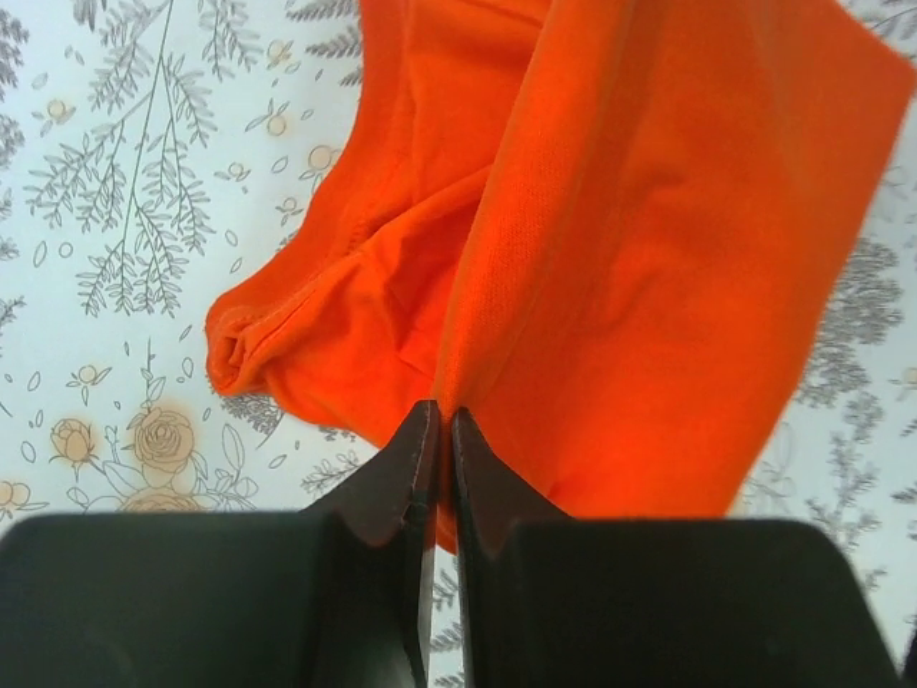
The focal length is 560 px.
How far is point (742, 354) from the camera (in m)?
0.212
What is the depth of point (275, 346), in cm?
22.3
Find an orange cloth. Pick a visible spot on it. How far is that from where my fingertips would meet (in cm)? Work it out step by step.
Where the fingertips would meet: pixel (442, 417), depth ≈ 14.9 cm
Orange cloth: pixel (599, 247), depth ≈ 19.5 cm
Ahead = object depth - fingertip depth = 19.5 - 14.9 = 4.6 cm
Right of the fingertips ≈ 5.4 cm
Down from the fingertips ≈ -5.3 cm
Straight-line distance = √(ahead² + right² + down²) = √(4.6² + 5.4² + (-5.3)²) = 8.9 cm
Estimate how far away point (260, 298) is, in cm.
23.5
